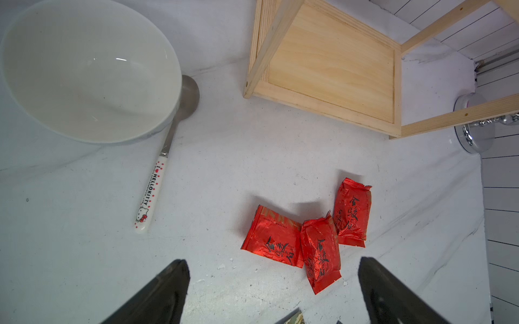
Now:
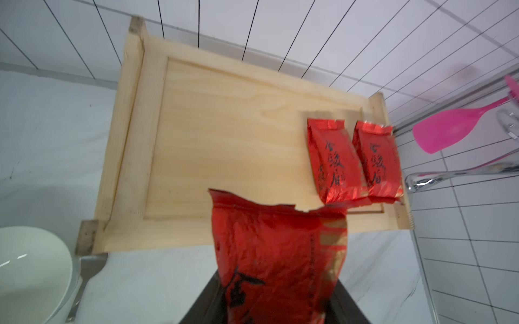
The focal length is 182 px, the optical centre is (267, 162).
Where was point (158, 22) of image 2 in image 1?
out of view
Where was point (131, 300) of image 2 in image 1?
[221, 156]
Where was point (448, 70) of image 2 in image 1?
out of view
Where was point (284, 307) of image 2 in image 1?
moved
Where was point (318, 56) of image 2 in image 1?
out of view
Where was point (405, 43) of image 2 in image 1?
out of view
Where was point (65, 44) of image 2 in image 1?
out of view
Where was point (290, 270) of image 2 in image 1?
moved
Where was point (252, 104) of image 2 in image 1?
out of view
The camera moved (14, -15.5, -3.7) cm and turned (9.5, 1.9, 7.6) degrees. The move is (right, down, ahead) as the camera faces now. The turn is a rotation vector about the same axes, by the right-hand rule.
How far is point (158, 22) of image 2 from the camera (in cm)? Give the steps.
Match in image 1: out of view, so can't triangulate
Depth ≈ 28.0 cm
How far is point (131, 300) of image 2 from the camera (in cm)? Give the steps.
Match in image 1: (221, 156)
Lens distortion: small, but non-square pixels can throw off triangulation
Depth ≈ 27.6 cm
